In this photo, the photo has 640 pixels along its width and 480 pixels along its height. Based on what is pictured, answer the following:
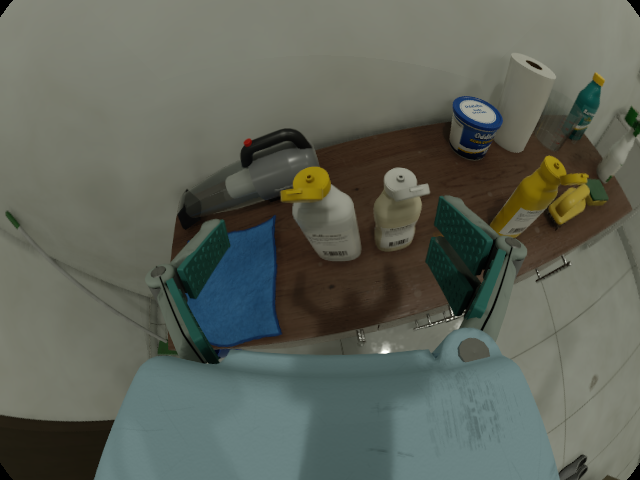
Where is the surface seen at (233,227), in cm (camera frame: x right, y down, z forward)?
(-19.6, -2.8, 50.9)

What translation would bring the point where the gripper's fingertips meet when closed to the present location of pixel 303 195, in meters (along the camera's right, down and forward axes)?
(-0.020, -0.033, 0.068)

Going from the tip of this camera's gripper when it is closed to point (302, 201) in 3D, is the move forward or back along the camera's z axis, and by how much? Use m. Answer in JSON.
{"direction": "forward", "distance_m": 0.086}

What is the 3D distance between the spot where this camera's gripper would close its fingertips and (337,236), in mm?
190

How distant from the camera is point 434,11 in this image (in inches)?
10.02

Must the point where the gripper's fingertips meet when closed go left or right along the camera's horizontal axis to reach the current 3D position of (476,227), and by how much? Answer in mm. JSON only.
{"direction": "right", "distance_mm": 61}

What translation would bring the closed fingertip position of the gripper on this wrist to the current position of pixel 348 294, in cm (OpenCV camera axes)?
(4.3, 9.8, 26.0)

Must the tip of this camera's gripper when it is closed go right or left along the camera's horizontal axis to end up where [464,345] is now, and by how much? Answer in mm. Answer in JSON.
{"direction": "right", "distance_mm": 24}

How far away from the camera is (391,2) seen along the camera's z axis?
0.248 m

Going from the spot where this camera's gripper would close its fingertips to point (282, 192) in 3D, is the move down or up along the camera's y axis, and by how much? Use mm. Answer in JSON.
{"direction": "up", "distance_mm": 38}

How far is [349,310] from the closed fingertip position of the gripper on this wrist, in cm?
28.1

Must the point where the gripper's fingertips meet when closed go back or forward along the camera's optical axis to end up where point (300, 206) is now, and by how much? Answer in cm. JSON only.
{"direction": "forward", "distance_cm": 14.3}

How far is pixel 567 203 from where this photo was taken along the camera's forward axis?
271 mm

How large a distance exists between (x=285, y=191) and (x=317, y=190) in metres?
0.028

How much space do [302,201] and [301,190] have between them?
22 millimetres

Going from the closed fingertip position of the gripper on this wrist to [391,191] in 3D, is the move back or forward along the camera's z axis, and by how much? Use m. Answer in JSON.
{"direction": "forward", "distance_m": 0.124}

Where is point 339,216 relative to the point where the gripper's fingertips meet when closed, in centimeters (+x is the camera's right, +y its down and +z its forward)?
(1.8, -2.3, 14.8)

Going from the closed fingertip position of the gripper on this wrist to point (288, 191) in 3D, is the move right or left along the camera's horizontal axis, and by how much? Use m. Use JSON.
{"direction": "left", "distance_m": 0.032}

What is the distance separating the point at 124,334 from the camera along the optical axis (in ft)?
3.476
